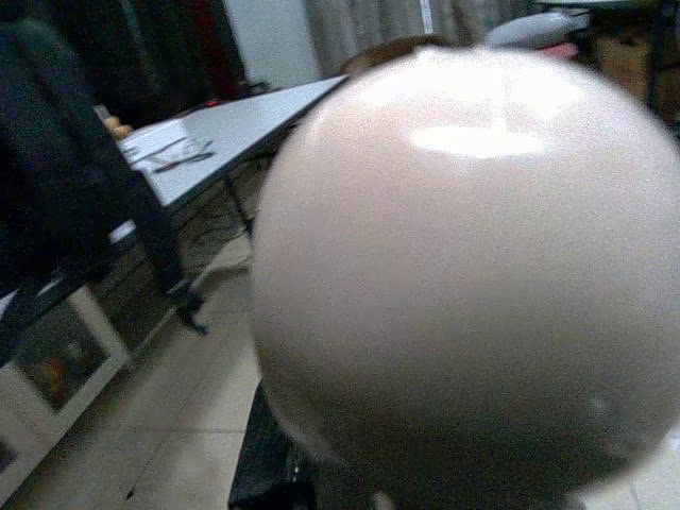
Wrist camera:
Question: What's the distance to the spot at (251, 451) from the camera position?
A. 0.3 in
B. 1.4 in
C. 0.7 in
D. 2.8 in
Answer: D.

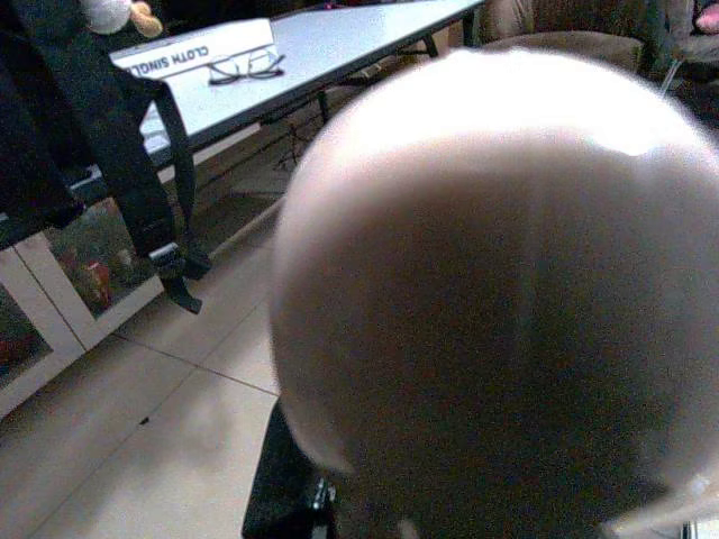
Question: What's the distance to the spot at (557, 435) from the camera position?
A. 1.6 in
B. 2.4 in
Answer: B.

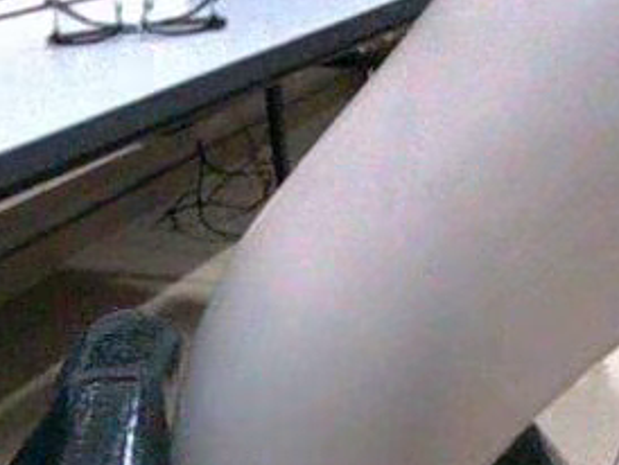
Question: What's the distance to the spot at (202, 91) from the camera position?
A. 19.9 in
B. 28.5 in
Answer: A.

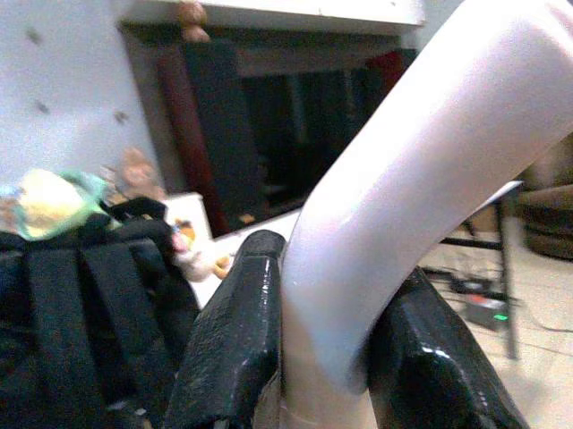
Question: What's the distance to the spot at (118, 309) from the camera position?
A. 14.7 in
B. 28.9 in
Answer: A.

